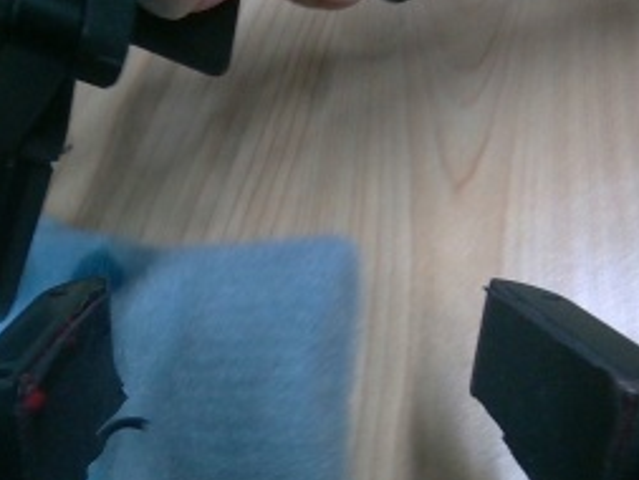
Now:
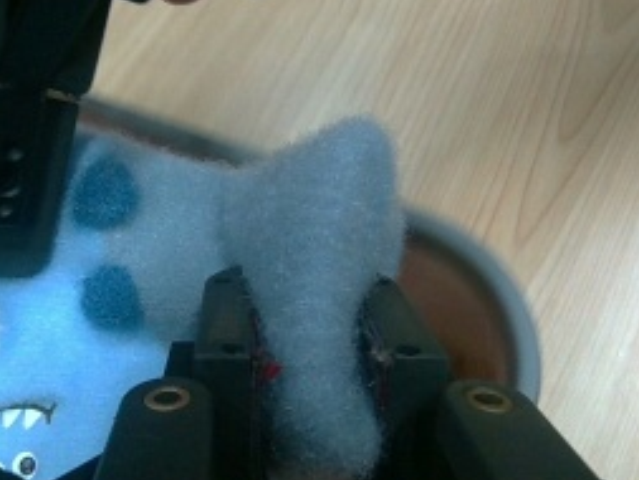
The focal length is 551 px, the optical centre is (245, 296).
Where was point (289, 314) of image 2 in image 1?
moved
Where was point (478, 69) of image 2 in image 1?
out of view
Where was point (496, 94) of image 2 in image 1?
out of view
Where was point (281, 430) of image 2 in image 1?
moved
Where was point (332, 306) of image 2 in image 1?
moved
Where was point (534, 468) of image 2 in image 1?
on the gripper
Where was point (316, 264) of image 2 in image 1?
moved
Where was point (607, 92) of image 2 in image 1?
out of view
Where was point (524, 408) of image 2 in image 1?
on the gripper
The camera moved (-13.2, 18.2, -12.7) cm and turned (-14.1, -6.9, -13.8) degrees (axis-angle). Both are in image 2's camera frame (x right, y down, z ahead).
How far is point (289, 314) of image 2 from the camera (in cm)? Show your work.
Same point in image 1: it moved, so can't triangulate
Depth by eye: about 9.0 cm
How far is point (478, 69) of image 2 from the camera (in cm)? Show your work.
Same point in image 1: out of view, so can't triangulate
Depth by eye: about 23.9 cm
